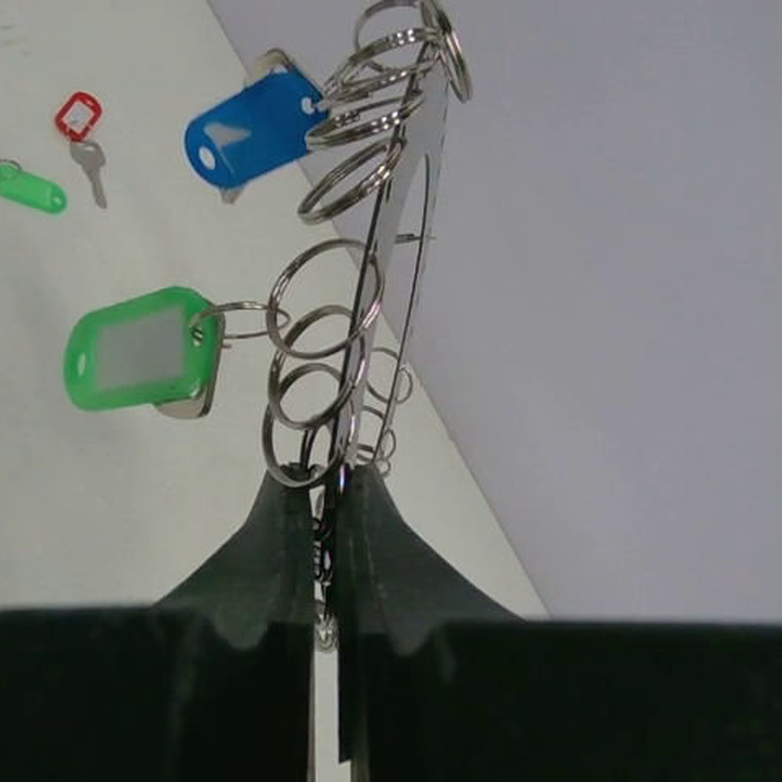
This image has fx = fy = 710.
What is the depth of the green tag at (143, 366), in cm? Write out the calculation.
True size ≈ 2.1 cm
Endpoints: (131, 299), (151, 403)
Apparent size = √((151 - 131)² + (403 - 299)²) = 106 px
Distance from the camera = focal length · true size / apparent size = 710 · 2.1 / 106 = 14.1 cm
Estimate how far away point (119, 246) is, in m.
0.478
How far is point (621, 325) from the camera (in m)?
0.540
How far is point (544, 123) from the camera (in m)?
0.517
